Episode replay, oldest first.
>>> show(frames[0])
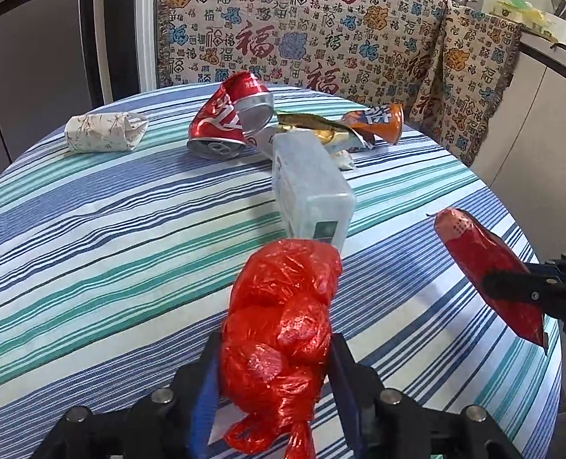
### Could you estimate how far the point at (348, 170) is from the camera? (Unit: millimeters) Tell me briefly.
The point at (348, 170) sits about 298mm away.

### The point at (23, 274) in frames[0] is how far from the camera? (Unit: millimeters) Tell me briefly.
The point at (23, 274) in frames[0] sits about 155mm away.

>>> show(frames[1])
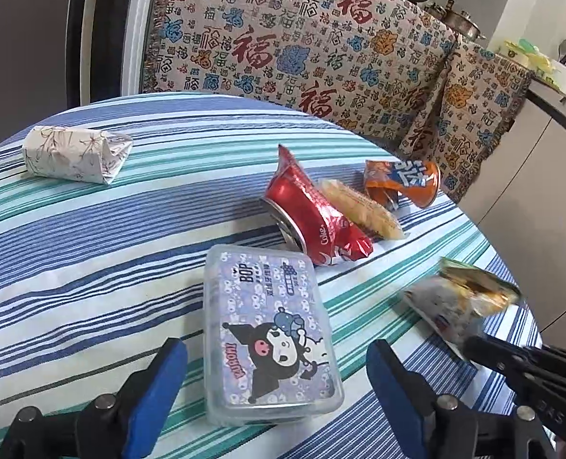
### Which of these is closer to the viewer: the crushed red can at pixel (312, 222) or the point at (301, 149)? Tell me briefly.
The crushed red can at pixel (312, 222) is closer.

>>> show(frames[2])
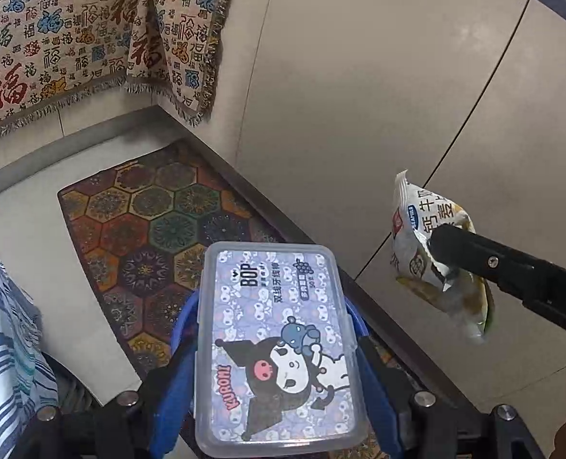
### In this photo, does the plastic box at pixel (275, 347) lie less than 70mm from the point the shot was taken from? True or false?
false

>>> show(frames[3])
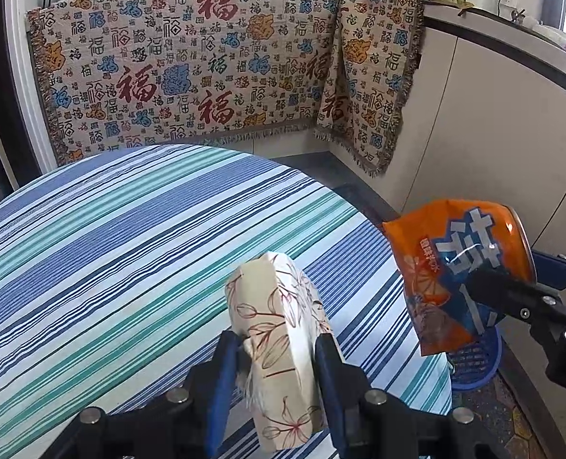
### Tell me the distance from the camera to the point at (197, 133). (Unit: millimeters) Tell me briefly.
The camera is 898mm from the point at (197, 133).

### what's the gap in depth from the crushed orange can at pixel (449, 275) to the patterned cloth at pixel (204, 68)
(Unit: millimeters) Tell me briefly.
Estimated 608mm.

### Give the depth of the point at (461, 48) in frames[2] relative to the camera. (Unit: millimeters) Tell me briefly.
It's 267mm away.

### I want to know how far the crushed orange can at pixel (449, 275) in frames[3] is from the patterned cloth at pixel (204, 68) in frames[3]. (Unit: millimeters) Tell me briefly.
The distance is about 859mm.

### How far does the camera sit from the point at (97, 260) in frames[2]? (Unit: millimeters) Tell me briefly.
It's 588mm away.

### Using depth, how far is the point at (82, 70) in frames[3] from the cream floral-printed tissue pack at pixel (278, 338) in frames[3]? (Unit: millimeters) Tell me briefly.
Around 874mm, point to point.

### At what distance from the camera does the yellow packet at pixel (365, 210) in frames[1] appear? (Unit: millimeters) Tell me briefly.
251mm.

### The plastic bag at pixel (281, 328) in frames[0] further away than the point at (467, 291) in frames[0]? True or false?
false

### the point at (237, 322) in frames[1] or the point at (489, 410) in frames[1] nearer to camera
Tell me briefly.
The nearer one is the point at (237, 322) in frames[1].

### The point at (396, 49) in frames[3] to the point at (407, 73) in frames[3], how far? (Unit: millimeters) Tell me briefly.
approx 81mm

